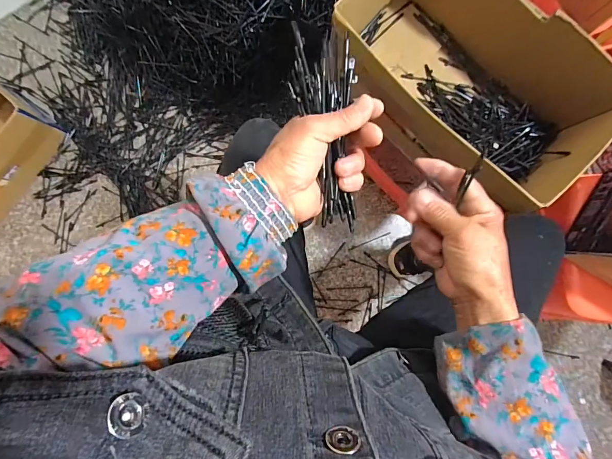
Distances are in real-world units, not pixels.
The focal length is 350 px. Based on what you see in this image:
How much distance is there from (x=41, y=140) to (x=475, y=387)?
3.404 ft

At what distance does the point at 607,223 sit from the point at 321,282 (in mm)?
582

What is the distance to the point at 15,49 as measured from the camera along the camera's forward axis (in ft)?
3.094

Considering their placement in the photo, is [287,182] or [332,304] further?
[332,304]

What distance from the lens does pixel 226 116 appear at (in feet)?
2.919

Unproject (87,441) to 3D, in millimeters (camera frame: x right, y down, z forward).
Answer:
(-79, 76, 127)

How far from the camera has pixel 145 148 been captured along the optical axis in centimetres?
92.6

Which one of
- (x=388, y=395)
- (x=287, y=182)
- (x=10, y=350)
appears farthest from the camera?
(x=388, y=395)

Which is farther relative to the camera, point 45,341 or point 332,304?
point 332,304

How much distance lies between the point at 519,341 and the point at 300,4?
2.592 feet

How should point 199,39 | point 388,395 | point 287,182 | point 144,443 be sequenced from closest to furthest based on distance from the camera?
point 144,443 < point 287,182 < point 388,395 < point 199,39

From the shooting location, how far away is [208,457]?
14.0 centimetres

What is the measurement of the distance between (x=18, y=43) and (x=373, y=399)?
4.087 ft

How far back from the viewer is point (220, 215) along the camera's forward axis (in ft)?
0.805

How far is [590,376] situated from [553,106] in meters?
0.737

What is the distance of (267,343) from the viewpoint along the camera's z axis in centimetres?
30.3

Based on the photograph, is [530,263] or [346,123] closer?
[346,123]

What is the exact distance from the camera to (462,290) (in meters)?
0.309

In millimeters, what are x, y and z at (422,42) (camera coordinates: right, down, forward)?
(196, -315, 599)

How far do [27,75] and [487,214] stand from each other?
1160 millimetres

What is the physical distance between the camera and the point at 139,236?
0.246 metres

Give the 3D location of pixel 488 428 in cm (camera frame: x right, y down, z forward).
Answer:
(14.8, 16.1, 28.6)

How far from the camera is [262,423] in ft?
0.544
